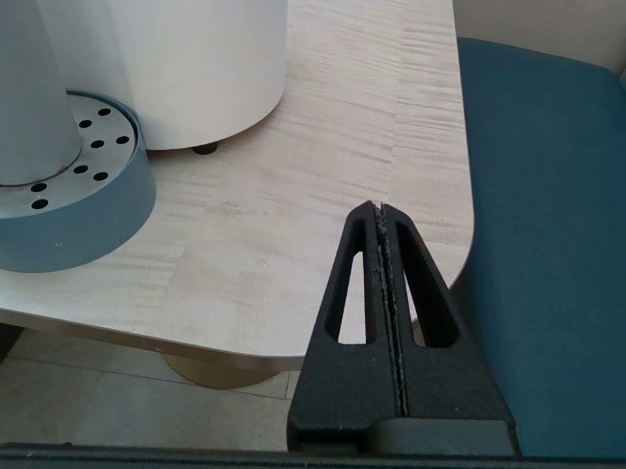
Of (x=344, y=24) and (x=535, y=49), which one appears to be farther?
(x=535, y=49)

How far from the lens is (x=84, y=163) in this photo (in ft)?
0.850

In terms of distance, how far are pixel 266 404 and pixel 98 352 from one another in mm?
437

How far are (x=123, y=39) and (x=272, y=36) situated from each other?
0.105 metres

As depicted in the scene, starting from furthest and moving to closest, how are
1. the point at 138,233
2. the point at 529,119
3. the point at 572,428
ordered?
1. the point at 529,119
2. the point at 572,428
3. the point at 138,233

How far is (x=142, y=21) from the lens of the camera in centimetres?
25.3

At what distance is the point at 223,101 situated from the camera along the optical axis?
1.020 feet

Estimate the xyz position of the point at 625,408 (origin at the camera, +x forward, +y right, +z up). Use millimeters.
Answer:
(510, 405, -227)

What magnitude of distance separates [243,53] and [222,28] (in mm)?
25

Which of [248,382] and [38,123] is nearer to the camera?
[38,123]

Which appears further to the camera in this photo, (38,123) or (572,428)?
(572,428)

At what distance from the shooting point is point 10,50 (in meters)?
0.197

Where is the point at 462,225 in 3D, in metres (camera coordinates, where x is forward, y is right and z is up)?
(0.307, 0.112, 0.007)

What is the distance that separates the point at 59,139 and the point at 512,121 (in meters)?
0.899

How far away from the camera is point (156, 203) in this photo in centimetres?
30.3

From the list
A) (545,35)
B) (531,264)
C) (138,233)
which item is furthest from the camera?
(545,35)

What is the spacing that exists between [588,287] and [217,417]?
80.4 cm

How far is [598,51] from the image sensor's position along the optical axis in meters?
1.125

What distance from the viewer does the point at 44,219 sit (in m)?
0.234

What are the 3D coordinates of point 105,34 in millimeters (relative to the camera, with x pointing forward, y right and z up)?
(258, -125, 121)

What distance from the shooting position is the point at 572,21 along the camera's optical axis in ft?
3.565

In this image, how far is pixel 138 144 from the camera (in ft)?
0.896

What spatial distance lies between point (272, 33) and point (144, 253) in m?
0.185
